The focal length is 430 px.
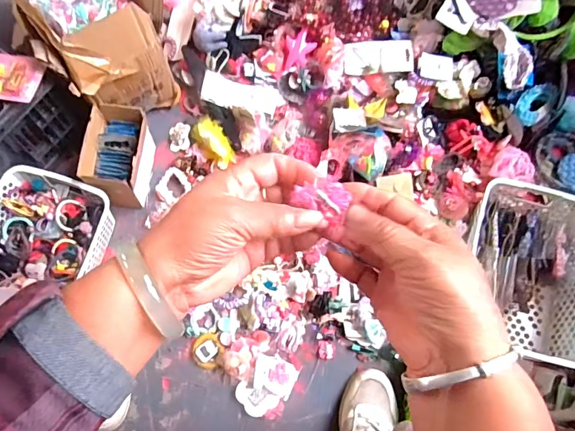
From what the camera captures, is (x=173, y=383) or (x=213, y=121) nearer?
(x=173, y=383)

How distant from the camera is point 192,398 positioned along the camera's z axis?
0.71 metres

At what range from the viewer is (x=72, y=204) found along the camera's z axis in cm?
72.1

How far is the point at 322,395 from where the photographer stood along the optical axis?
2.398ft

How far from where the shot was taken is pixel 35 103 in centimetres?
66.1

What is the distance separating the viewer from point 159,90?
819 mm

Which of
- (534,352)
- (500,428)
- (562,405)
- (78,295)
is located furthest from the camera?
(534,352)

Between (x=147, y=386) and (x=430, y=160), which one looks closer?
(x=147, y=386)

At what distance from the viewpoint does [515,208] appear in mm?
849

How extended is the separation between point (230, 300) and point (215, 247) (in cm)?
49.8

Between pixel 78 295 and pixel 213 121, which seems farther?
pixel 213 121

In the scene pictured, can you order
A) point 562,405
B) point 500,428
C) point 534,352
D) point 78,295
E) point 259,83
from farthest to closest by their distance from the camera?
point 259,83 > point 534,352 > point 562,405 > point 78,295 > point 500,428

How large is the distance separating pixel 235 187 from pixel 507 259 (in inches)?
26.39

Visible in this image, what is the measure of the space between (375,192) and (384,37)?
28.22 inches

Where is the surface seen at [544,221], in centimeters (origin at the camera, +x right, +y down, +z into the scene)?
(47.3, 1.3, 83.6)

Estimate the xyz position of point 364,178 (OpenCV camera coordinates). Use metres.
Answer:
(0.138, -0.066, 0.804)

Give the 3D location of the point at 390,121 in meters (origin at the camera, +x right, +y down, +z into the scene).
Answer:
(0.199, -0.181, 0.876)

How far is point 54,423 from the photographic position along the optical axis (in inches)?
8.97

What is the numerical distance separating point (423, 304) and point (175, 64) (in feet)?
2.68

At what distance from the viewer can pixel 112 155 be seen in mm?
755

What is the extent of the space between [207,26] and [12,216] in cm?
51.1

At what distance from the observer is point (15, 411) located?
0.712 ft

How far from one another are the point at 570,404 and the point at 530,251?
25.9 cm
